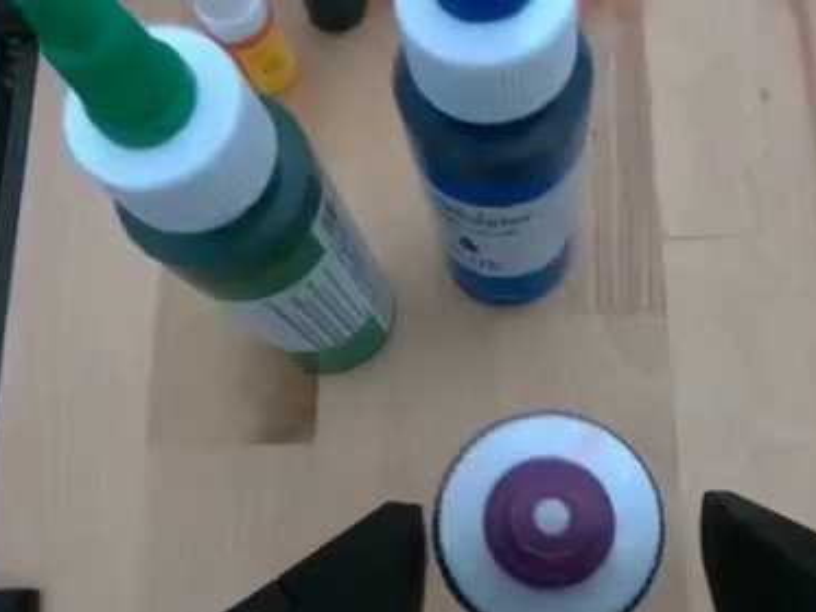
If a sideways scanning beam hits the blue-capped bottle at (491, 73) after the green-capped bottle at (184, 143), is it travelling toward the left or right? Right.
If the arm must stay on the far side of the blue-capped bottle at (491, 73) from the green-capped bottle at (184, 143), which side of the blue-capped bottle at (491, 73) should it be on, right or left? Right.
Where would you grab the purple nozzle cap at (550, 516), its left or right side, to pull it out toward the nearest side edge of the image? Right.
